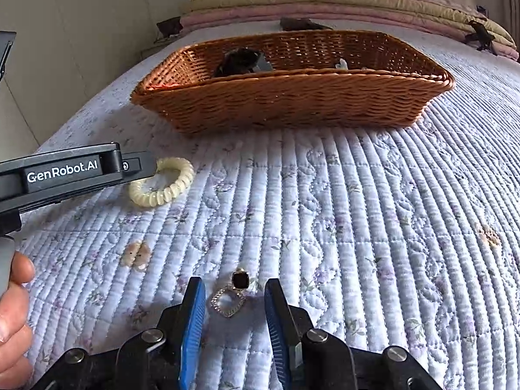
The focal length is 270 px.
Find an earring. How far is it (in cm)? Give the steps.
Location: (240, 277)
Endpoints: (217, 312), (249, 277)
Apparent size = sqrt((249 - 217)^2 + (312 - 277)^2) = 47 px
Physical size ≈ 2.4 cm
Depth = focal length * physical size / apparent size = 270 * 2.4 / 47 = 13.8 cm
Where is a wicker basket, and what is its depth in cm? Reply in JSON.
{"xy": [388, 82], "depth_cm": 15.1}
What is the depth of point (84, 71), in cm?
110.4
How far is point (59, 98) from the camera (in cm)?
98.5
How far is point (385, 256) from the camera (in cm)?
13.1
